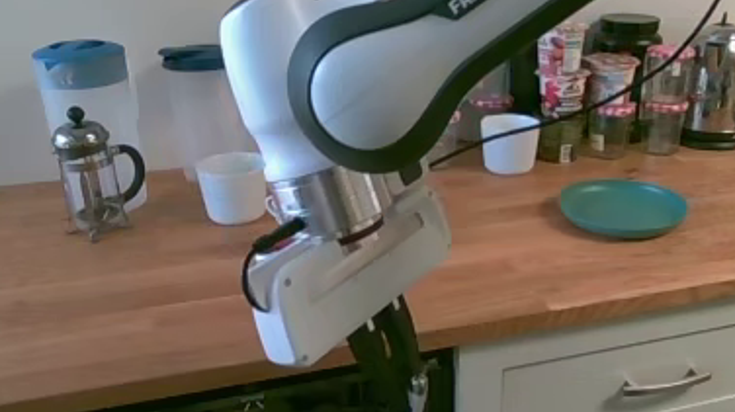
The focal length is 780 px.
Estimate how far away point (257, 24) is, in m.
0.53
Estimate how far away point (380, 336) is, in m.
0.62
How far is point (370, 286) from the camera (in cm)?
60.7
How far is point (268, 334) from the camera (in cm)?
55.4
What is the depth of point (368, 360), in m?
0.63
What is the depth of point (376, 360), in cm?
62.2
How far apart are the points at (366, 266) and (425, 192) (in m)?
0.09
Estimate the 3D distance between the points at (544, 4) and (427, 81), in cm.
7.7
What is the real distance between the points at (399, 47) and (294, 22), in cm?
13.2
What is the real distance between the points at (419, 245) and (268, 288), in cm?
15.4
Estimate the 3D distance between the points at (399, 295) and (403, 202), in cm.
7.9
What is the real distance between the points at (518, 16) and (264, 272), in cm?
25.3
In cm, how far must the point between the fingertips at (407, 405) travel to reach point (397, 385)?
3.3
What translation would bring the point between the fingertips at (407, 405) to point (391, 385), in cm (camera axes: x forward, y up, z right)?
-2.9, 2.2, -1.2
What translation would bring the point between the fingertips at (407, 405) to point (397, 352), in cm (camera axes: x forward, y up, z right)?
-1.3, 4.7, -0.8
